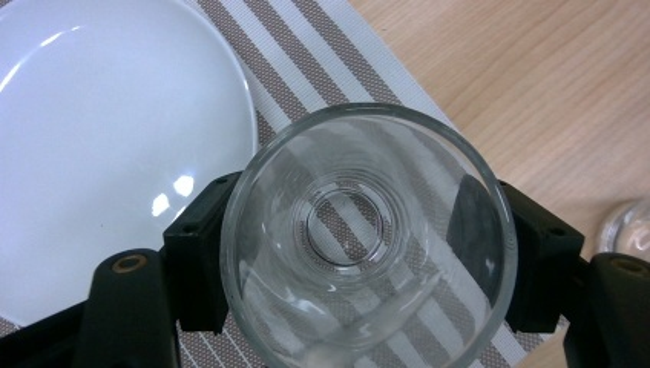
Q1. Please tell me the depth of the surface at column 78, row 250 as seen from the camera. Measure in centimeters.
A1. 19.5

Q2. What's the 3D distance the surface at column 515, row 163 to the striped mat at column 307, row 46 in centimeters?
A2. 13.7

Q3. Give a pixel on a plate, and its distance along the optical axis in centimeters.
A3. column 98, row 144, 20.2 cm

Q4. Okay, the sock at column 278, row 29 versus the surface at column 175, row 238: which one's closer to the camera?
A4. not visible

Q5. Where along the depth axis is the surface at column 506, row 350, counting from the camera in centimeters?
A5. 17.7

